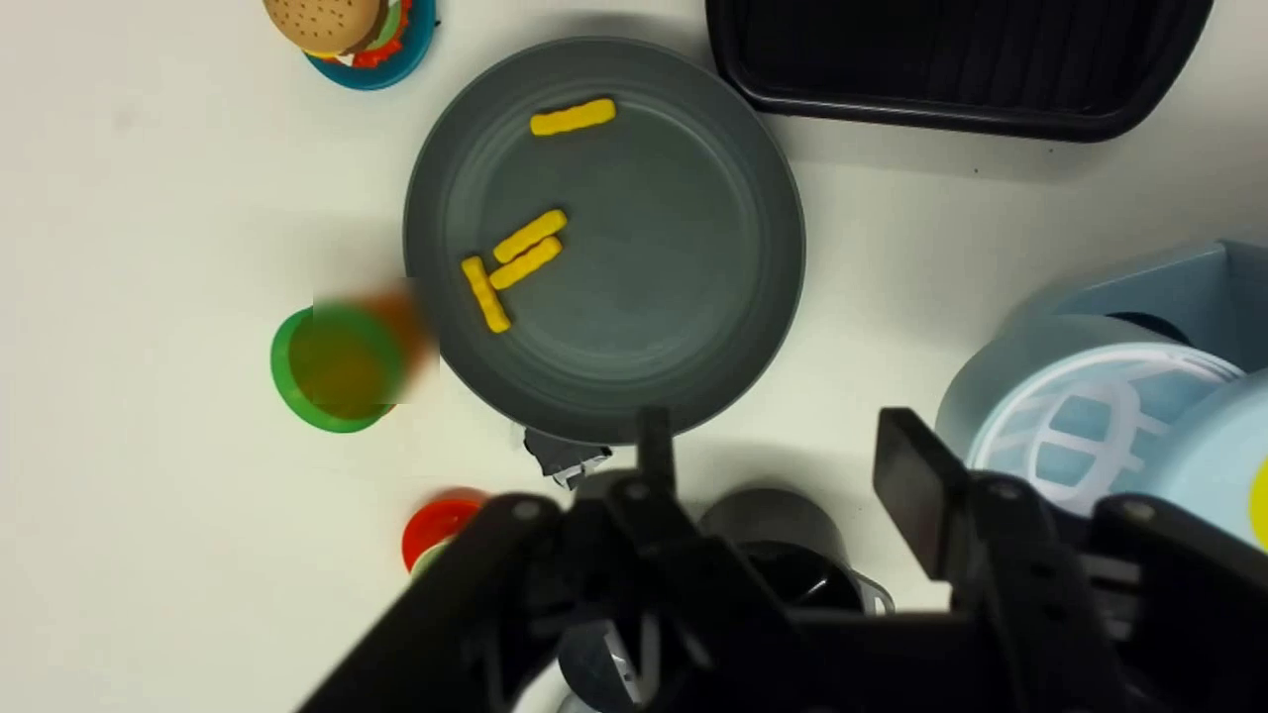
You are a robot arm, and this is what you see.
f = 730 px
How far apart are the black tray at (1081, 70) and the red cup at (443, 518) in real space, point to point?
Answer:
~500 millimeters
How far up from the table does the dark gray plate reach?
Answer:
~28 millimeters
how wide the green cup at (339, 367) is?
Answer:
~83 millimeters
